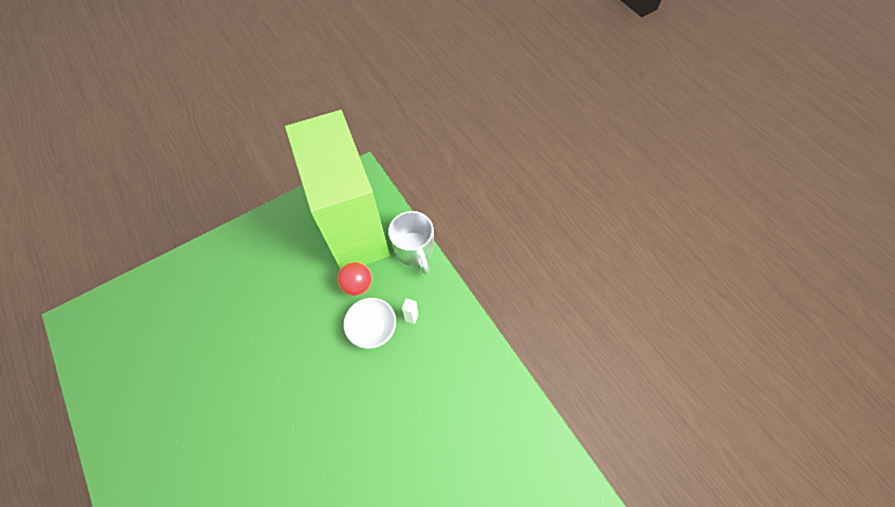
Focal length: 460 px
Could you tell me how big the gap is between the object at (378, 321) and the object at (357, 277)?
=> Roughly 0.5 inches
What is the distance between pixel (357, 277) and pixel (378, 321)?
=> Roughly 3.3 inches
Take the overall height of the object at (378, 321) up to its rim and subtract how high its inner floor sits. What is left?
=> Roughly 1.0 inches
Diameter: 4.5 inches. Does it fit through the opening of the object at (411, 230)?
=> No
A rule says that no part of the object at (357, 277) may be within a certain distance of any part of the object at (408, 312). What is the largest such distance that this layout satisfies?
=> Roughly 3.0 inches
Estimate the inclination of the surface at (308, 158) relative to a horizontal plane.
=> Roughly 0 degrees
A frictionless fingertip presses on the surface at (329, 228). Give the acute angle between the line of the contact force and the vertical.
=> Roughly 90 degrees
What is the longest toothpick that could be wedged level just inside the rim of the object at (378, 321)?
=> Roughly 3.1 inches
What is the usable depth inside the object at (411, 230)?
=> Roughly 2.6 inches
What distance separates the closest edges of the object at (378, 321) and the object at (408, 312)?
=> Roughly 0.6 inches
